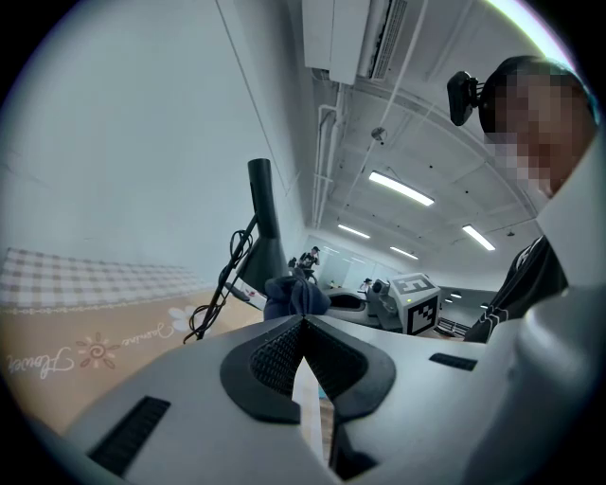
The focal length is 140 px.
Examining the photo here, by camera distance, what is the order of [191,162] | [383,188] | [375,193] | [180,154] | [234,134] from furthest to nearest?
[375,193]
[383,188]
[234,134]
[191,162]
[180,154]

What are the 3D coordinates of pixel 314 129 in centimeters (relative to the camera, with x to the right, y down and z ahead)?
(23.6, -206.0, 217.4)

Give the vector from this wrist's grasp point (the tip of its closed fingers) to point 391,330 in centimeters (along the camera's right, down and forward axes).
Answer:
(10.4, 5.5, 3.5)

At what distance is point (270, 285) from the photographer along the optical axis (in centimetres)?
18.4

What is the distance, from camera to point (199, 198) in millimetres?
882

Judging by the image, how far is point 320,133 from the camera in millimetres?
1655

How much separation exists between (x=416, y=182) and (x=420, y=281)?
12.074ft

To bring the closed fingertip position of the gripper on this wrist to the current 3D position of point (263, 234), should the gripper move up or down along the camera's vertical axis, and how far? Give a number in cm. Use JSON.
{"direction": "up", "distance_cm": 7.1}

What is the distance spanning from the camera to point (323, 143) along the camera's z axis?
5.998 ft

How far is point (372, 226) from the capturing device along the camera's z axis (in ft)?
17.697

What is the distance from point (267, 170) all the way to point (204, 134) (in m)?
0.904

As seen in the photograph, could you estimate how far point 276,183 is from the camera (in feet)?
6.633

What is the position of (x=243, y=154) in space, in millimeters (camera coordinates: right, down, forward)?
(-525, -807, 1129)

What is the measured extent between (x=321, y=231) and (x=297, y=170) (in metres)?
3.508

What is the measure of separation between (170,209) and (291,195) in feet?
7.680

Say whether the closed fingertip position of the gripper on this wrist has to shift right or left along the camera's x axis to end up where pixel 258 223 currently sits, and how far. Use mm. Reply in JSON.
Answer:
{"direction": "left", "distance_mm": 91}

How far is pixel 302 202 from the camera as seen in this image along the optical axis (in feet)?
12.791

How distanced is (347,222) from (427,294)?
228.77 inches

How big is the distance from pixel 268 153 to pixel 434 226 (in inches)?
200.35

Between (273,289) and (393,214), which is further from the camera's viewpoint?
(393,214)

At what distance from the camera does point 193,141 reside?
0.639 m

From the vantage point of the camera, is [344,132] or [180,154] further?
[344,132]

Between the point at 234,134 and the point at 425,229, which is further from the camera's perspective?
the point at 425,229

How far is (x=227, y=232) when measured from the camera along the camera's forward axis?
136.4 cm

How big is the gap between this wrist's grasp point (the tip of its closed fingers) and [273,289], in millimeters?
83

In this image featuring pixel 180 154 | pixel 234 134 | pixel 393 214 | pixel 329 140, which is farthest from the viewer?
pixel 393 214

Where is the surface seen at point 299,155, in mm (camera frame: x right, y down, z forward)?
(-37, -1623, 2406)
